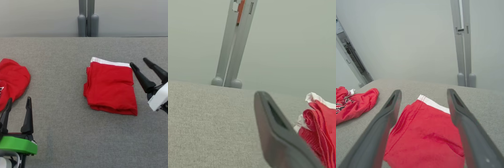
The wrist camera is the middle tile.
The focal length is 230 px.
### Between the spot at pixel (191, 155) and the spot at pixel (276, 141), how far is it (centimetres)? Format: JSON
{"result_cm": 21.4}

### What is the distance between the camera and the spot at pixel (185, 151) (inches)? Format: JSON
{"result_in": 10.8}

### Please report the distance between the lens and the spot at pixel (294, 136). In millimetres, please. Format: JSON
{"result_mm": 87}

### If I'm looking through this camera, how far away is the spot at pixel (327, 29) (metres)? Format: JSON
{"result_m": 0.821}

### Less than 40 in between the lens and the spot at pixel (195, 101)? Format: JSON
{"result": true}

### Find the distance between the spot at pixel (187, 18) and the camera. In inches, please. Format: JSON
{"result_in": 27.1}

